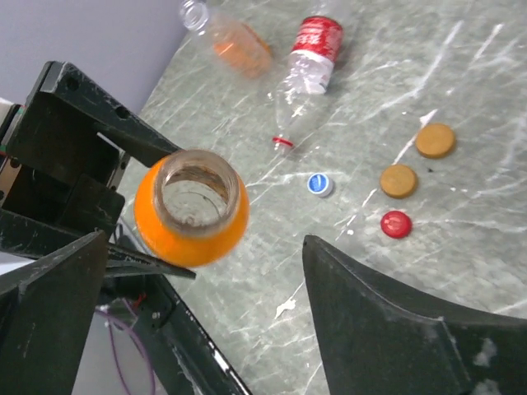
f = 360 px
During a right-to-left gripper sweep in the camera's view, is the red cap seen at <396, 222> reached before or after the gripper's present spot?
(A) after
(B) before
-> B
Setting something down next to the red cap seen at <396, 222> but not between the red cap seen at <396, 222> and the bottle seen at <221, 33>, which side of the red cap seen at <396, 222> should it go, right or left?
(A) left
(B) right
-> B
